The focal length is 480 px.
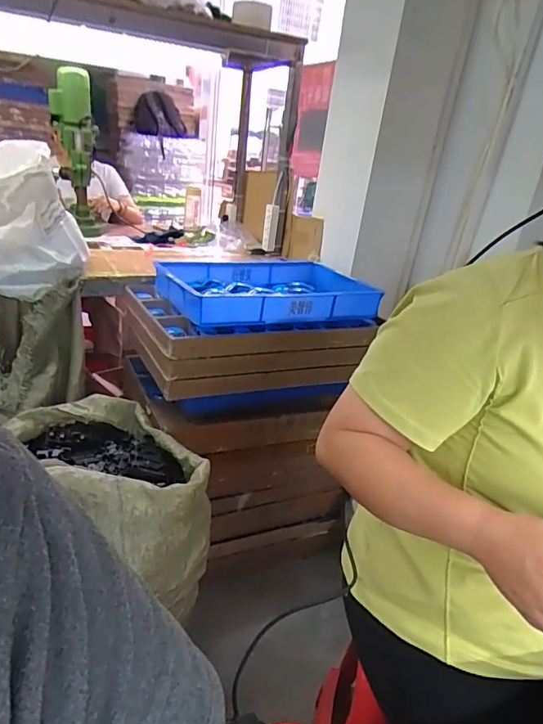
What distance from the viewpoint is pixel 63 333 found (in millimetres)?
1293

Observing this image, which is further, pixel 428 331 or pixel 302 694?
pixel 302 694

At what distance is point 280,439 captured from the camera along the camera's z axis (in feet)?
4.324

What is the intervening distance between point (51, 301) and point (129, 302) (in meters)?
0.209

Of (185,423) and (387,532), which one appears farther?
(185,423)

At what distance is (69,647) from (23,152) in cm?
129.2

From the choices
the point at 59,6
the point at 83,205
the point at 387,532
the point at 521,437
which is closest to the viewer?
the point at 521,437

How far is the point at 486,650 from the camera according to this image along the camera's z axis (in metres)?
0.590

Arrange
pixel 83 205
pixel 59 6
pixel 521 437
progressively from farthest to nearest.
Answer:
1. pixel 83 205
2. pixel 59 6
3. pixel 521 437

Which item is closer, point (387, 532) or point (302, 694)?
point (387, 532)

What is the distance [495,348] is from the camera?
0.563 m

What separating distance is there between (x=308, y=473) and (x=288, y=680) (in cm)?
55.6

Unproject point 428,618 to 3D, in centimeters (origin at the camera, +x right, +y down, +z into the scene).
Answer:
(20.6, 33.9, 63.3)

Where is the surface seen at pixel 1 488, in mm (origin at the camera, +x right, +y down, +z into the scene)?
(-97, 46, 168)

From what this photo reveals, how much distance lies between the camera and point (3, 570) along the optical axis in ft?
0.509

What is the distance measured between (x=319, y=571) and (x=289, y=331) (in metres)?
0.822

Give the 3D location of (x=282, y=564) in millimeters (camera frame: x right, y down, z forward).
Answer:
(35, 660, 1546)

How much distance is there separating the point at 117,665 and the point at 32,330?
45.72 inches

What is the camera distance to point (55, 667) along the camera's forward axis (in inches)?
7.11

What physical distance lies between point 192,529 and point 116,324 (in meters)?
1.427

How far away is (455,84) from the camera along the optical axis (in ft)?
5.568

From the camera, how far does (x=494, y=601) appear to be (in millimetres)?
596

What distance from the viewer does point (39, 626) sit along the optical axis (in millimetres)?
167
